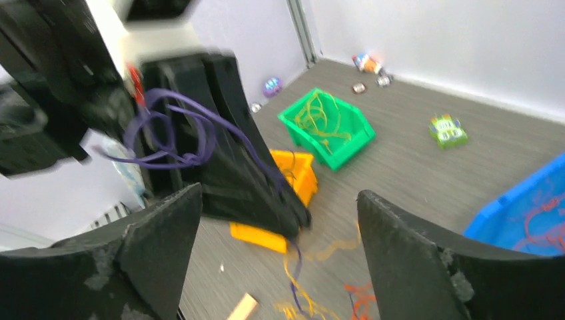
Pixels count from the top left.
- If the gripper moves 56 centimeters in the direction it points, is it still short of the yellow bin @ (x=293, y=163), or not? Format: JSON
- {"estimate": false}
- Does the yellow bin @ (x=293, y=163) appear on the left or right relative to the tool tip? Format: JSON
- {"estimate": "right"}
